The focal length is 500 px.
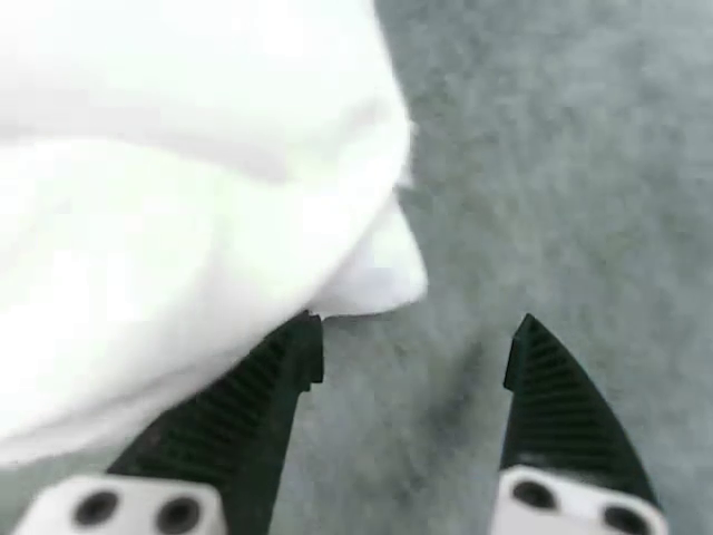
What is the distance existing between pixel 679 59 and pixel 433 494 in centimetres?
13.5

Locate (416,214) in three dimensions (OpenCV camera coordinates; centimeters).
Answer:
(1.7, -1.2, 13.1)

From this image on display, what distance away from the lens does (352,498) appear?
157mm

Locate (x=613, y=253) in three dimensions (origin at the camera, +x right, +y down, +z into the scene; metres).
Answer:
(0.069, -0.002, 0.133)

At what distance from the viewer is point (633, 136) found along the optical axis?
0.125m

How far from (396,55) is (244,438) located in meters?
0.091

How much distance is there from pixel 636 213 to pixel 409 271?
0.060 meters

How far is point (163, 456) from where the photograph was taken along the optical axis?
85 mm

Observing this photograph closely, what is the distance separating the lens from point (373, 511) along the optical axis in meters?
0.158

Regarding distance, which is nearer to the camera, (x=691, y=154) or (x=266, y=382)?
(x=266, y=382)

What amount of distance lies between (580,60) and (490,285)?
59mm

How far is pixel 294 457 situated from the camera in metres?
0.153

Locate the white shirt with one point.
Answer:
[168, 167]

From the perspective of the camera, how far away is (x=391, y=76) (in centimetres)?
12.1

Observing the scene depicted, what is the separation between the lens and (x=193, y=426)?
0.092 m

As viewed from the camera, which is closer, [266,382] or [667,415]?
[266,382]

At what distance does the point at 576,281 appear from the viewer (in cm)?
13.5

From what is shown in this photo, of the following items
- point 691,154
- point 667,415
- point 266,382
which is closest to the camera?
point 266,382
